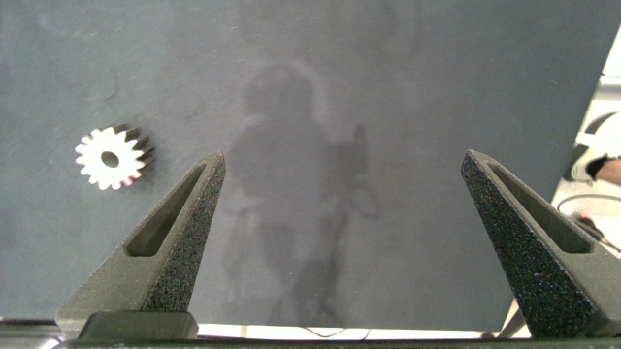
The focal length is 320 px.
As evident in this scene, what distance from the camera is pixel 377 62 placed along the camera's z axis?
28.4 centimetres

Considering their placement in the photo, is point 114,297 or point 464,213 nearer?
point 114,297

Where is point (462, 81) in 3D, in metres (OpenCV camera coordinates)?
(0.141, -0.089, 0.300)

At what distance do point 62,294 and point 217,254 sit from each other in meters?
0.158

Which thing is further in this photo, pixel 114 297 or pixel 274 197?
pixel 274 197

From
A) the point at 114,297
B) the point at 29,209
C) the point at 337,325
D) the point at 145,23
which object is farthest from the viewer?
the point at 337,325

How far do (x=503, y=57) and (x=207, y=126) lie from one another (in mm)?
285

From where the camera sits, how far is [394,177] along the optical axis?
1.051ft

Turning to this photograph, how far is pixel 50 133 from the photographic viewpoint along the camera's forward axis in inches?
10.52

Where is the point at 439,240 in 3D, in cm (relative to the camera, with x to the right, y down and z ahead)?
(13.9, 7.4, 35.0)

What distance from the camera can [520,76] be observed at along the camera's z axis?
12.03 inches

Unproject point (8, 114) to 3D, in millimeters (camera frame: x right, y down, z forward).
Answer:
(-254, -50, 260)

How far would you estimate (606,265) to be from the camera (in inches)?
2.92

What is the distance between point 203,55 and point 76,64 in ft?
0.333

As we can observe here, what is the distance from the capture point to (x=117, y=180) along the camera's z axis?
0.258 meters

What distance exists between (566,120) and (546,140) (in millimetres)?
27

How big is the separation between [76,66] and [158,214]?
24.2 centimetres

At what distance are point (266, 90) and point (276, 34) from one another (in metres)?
0.047

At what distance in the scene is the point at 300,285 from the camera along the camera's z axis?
34.5 centimetres

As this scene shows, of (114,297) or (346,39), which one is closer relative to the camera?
(114,297)

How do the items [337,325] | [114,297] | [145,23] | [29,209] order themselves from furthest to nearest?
[337,325] → [29,209] → [145,23] → [114,297]

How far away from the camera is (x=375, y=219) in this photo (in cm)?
33.2

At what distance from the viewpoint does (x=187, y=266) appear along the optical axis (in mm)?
90
